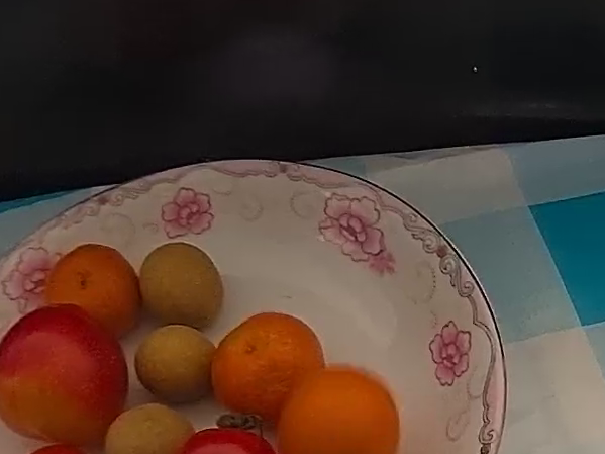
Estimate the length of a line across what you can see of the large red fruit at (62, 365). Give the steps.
Real span ~ 4.0 cm
Edge pixels: (43, 439), (78, 307)
Apparent span = sqrt((78 - 43)**2 + (439 - 307)**2) = 137 px
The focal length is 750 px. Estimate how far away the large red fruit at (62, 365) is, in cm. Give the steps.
Distance from the camera = focal length * real span / apparent span = 750 * 4.0 / 137 = 21.9 cm
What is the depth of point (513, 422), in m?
0.219
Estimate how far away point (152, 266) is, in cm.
24.3
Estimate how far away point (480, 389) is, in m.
0.194
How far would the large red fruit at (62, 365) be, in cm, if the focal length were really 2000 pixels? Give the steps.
Distance from the camera = focal length * real span / apparent span = 2000 * 4.0 / 137 = 58.4 cm
